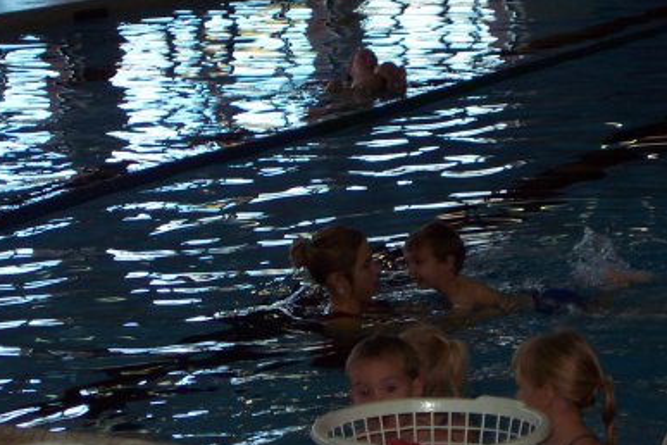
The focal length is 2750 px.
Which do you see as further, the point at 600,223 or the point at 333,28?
the point at 333,28

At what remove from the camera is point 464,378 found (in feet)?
18.8

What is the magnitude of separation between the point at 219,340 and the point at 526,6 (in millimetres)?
13277

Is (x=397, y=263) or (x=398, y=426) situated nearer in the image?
(x=398, y=426)

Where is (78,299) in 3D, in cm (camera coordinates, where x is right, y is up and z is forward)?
(-86, -26, 931)

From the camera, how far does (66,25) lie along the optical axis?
2066 centimetres

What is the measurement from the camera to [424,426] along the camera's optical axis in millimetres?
4149

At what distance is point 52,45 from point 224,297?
396 inches

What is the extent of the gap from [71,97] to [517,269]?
6447mm

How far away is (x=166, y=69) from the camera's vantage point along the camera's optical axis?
56.4 ft

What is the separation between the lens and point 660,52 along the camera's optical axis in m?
17.8

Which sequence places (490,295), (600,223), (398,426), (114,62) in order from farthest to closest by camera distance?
(114,62) > (600,223) > (490,295) > (398,426)

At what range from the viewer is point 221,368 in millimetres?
8177

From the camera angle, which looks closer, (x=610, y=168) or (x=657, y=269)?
(x=657, y=269)

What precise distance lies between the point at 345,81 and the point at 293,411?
7833 millimetres

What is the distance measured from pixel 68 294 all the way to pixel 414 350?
4260 mm

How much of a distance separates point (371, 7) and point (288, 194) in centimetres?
1012

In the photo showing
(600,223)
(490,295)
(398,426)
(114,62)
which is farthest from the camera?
(114,62)

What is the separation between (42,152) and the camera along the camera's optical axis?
13.1 meters

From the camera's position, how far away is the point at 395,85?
15.0 m

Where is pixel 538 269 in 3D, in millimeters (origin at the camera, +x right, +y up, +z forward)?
(717, -166, 9605)

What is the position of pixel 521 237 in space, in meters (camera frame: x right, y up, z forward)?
(0.71, -0.05, 10.31)

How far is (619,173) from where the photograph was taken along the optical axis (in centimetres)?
1198
